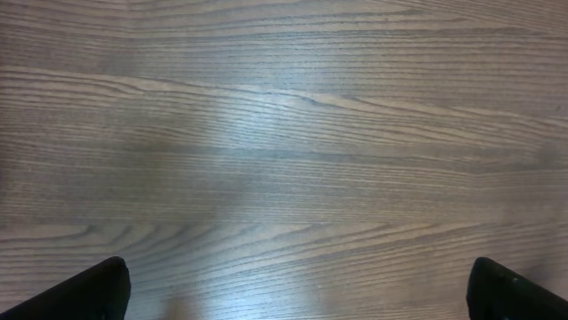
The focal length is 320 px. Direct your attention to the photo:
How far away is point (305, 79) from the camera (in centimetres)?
39.1

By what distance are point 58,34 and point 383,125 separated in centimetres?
37.8

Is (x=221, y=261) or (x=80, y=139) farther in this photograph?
(x=221, y=261)

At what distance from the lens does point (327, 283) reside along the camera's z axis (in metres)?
0.42

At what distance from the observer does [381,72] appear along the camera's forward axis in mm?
411

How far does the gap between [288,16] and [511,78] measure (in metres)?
0.34

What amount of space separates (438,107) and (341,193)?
7.04 inches

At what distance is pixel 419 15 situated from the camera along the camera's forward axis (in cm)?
41.7

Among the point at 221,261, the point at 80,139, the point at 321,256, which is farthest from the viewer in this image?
the point at 321,256

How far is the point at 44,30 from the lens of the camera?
13.03 inches

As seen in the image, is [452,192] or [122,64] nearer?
[122,64]

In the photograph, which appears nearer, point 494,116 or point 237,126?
point 237,126

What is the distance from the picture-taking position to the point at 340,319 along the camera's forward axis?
1.392ft

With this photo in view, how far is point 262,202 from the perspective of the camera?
391mm

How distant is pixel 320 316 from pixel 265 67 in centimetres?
32.2

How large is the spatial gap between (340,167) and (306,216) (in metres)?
0.07

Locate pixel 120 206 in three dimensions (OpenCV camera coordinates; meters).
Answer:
(-0.179, 0.052, 0.359)

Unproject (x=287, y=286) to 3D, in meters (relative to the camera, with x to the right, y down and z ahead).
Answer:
(0.005, 0.159, 0.405)

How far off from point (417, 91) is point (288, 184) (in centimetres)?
21.2

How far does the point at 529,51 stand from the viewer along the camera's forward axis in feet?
1.50

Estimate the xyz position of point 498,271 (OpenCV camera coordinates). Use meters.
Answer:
(0.053, 0.028, 0.078)

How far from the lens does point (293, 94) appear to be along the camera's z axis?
1.278ft

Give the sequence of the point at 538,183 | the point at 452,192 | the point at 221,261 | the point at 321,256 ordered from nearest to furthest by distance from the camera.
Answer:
1. the point at 221,261
2. the point at 321,256
3. the point at 452,192
4. the point at 538,183
